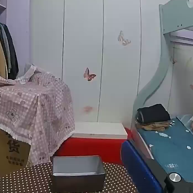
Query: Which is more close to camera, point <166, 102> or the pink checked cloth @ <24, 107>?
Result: The pink checked cloth @ <24, 107>.
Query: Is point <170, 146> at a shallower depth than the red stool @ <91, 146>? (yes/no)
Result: Yes.
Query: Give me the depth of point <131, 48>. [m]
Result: Approx. 1.706 m.
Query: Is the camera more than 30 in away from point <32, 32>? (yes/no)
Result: Yes.
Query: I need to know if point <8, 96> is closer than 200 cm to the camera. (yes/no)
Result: Yes.
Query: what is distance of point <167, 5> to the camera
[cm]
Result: Approx. 144.4 cm.
